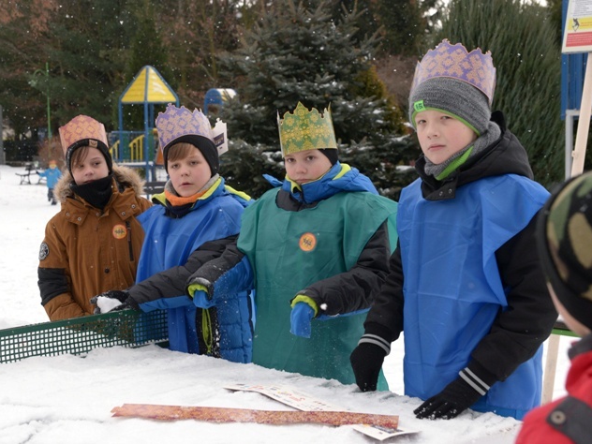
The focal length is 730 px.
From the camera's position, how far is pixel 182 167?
3509mm

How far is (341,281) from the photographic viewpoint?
263cm

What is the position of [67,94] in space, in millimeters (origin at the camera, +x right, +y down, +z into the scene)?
(-11254, -6309, 36142)

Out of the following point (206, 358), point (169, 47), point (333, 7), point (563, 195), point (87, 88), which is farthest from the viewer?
point (87, 88)

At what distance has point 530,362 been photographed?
2.29 meters

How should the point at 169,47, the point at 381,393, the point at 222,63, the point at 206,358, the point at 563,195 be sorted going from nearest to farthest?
the point at 563,195, the point at 381,393, the point at 206,358, the point at 222,63, the point at 169,47

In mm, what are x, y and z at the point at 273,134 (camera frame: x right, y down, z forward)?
(-275, -1050, 8789)

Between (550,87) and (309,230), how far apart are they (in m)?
6.41

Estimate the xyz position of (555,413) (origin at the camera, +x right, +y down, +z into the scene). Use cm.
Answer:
(39, 29, 111)

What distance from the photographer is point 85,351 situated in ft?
9.35

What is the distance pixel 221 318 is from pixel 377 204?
899 mm

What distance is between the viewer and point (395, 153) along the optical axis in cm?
903

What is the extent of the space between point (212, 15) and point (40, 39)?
549 inches

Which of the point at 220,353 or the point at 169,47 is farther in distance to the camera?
the point at 169,47

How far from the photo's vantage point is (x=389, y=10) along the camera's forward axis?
2825cm

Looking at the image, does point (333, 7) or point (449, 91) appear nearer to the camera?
point (449, 91)

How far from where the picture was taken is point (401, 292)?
249cm

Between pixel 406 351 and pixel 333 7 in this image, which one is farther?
pixel 333 7

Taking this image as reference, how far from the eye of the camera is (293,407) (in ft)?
6.73

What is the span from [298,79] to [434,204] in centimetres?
644

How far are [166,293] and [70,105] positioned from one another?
38305 mm

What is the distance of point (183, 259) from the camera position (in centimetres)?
337

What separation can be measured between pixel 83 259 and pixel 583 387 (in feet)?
10.0
